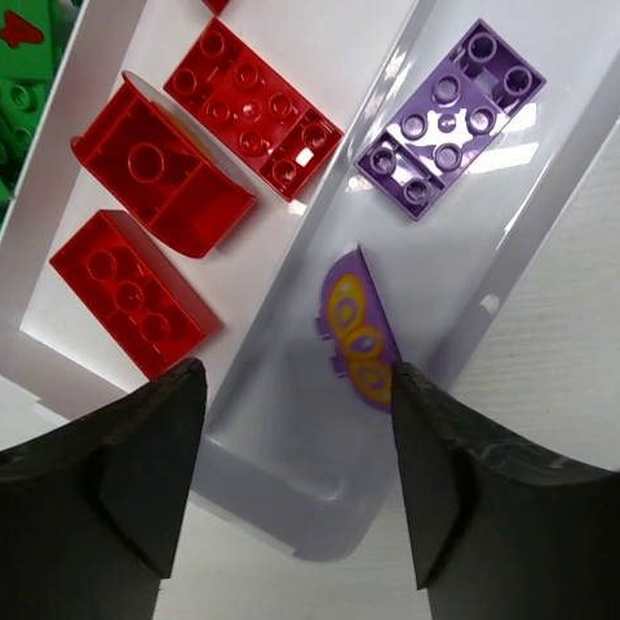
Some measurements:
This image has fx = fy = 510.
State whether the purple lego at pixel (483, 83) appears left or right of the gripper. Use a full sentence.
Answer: The lateral correction needed for the purple lego at pixel (483, 83) is to the right.
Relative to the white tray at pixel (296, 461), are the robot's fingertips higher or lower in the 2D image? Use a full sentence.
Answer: The robot's fingertips are higher in the 2D image.
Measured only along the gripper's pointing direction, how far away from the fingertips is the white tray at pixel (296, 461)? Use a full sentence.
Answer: The forward offset of the white tray at pixel (296, 461) from the gripper's fingertips along the gripper's pointing direction is 1.2 centimeters.
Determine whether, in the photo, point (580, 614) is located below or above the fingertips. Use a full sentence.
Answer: Point (580, 614) appears below the fingertips in the photo.
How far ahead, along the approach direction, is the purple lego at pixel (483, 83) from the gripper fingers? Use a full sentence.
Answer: The gripper's remaining advance to be level with the purple lego at pixel (483, 83) is 9.1 centimeters.
